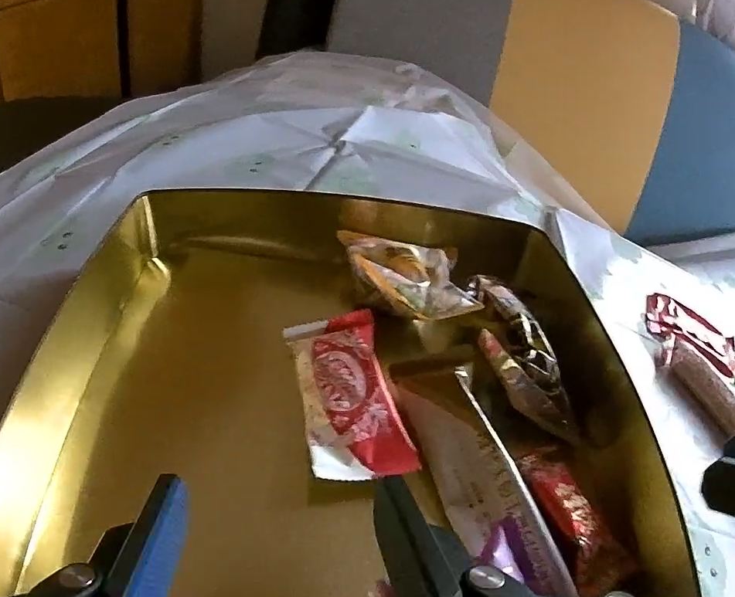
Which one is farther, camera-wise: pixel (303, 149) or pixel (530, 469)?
Pixel (303, 149).
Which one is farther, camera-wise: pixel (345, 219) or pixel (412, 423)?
Pixel (345, 219).
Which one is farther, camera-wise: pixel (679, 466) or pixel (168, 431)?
Pixel (679, 466).
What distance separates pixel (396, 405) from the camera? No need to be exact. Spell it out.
Two hundred twenty-three millimetres.
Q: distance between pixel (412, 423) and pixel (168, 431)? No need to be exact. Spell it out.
One hundred fifteen millimetres.
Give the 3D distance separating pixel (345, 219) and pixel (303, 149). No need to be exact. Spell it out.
One hundred eighty-six millimetres.
